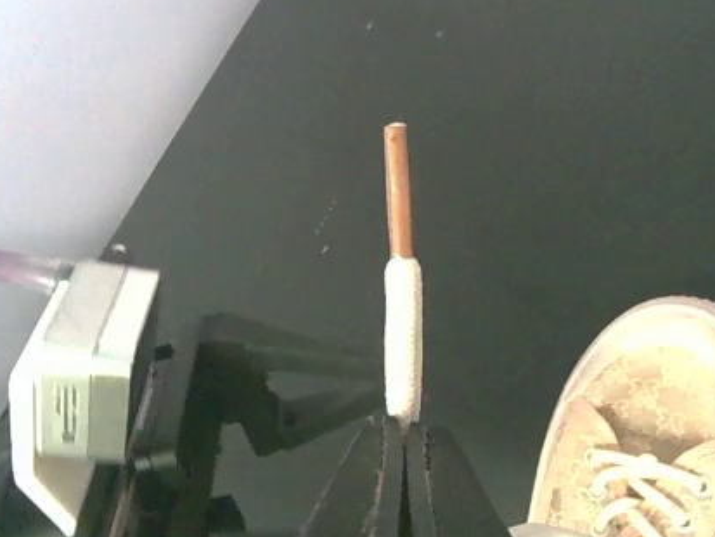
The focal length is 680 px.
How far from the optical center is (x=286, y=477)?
45.3cm

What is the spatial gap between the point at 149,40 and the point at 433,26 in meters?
0.344

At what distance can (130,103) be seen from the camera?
2.427 ft

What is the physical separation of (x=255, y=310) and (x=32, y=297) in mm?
328

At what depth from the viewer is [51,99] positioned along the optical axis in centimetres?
68.2

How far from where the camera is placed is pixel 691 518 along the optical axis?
0.271 meters

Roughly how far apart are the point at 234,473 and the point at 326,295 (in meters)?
0.138

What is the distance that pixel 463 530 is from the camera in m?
0.067

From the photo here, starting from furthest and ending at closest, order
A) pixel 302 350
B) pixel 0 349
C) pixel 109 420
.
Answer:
pixel 0 349 → pixel 302 350 → pixel 109 420

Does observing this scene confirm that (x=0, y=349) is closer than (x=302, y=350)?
No

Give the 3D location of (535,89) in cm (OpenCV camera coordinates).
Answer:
(12.6, -12.7, 46.8)

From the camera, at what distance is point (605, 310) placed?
0.377 metres

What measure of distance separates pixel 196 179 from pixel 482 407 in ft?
1.259

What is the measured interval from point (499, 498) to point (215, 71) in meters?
0.540

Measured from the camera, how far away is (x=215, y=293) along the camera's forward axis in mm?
570

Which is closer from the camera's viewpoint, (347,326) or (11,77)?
(347,326)

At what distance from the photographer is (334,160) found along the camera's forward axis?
556 millimetres

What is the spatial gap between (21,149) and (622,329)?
60.0 centimetres

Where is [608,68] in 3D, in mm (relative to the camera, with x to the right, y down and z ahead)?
(169, -134, 441)

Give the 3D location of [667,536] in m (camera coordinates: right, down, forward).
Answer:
(0.124, 0.107, 0.272)

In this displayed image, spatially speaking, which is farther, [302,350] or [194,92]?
[194,92]

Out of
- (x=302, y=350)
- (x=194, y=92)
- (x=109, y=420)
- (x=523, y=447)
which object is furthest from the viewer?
(x=194, y=92)

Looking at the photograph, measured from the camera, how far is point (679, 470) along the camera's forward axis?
10.97 inches
